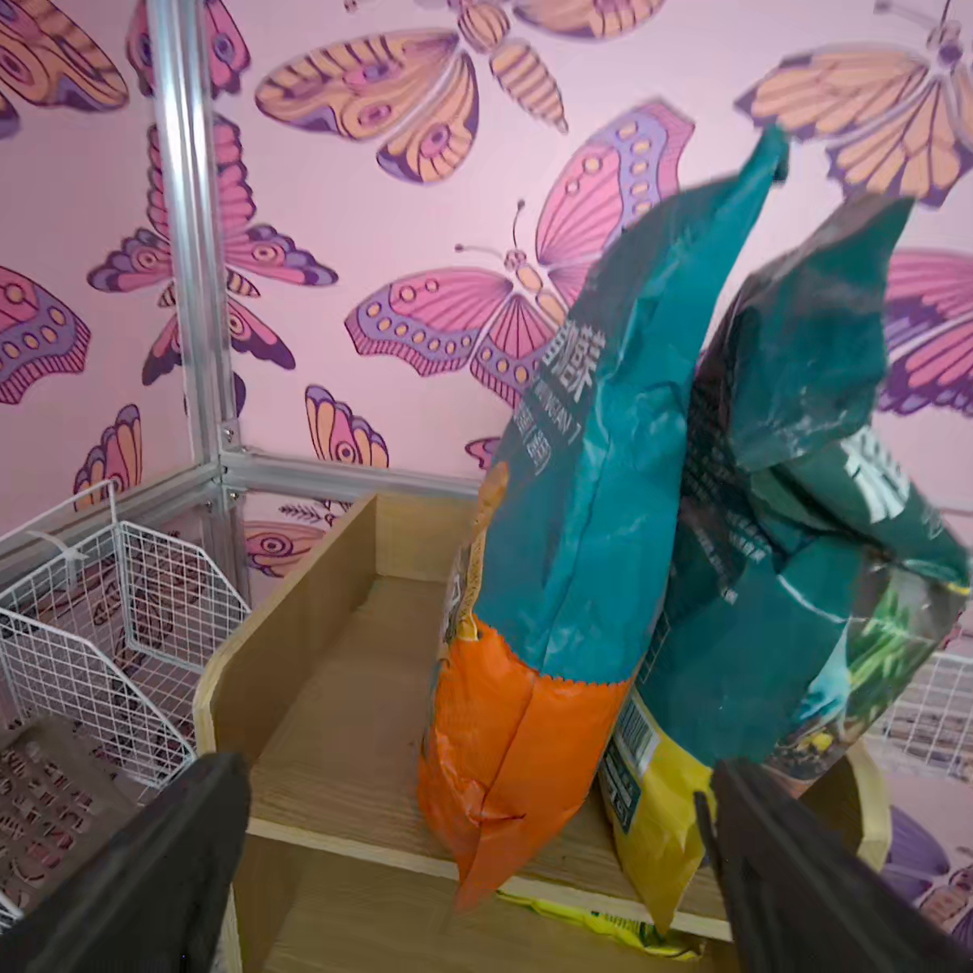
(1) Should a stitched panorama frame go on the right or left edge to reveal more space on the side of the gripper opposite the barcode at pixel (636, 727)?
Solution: left
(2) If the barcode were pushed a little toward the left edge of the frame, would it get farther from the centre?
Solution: no
